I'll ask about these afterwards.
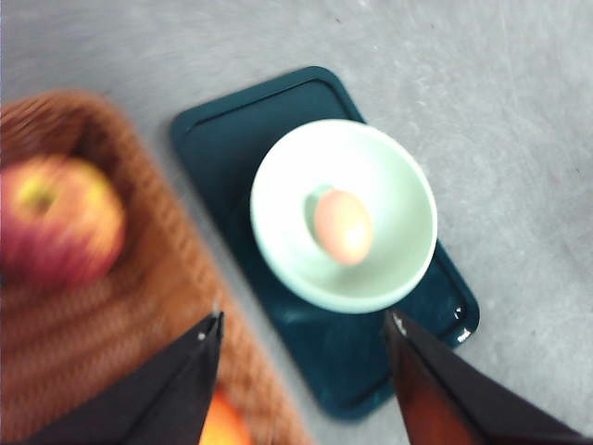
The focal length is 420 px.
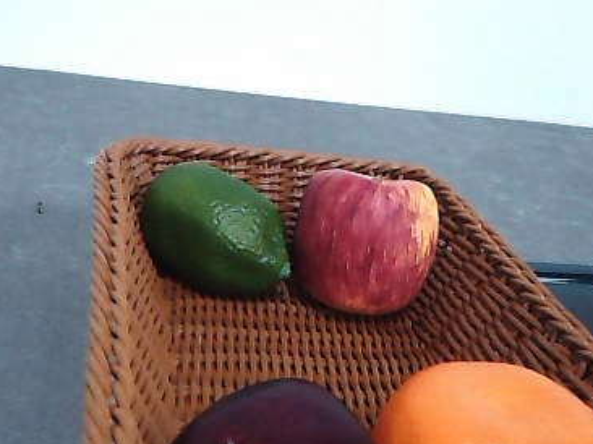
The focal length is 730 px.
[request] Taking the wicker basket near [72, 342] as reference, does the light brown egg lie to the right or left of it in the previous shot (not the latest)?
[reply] right
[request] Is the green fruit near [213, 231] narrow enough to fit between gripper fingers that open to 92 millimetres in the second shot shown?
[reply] Yes.
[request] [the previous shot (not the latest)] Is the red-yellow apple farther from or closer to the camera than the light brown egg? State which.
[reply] closer
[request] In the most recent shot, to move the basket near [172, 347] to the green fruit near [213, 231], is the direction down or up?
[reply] up
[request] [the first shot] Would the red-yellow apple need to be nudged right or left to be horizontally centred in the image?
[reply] right
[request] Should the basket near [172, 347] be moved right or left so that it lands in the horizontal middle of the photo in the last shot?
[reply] right
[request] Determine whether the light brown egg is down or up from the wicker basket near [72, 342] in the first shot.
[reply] up
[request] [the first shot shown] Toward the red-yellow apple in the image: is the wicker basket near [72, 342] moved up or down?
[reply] up
